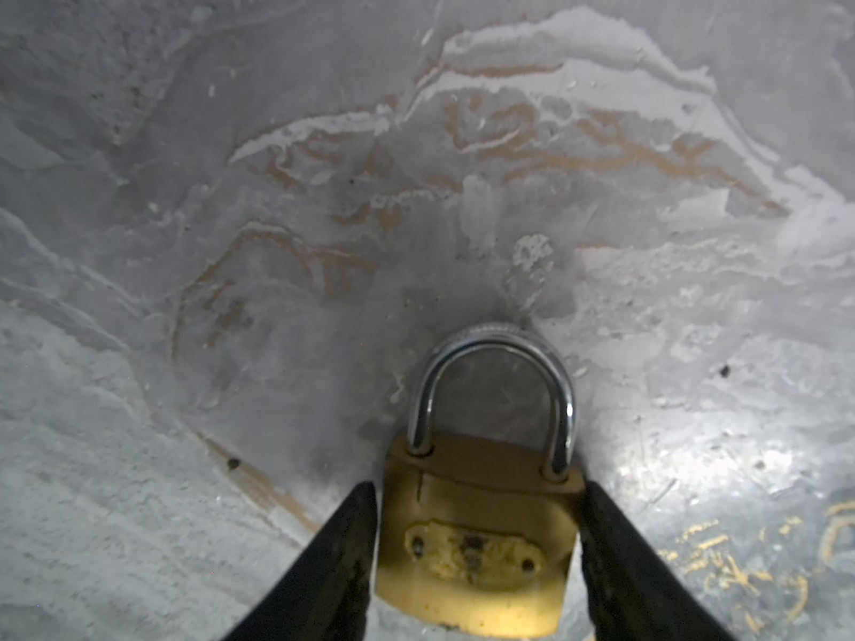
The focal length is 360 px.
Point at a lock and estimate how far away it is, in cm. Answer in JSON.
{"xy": [478, 519], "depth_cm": 8.1}
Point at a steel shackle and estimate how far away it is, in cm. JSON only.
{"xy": [492, 335], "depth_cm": 8.3}
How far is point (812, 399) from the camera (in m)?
0.086
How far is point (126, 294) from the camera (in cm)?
9.9
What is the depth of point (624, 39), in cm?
7.5
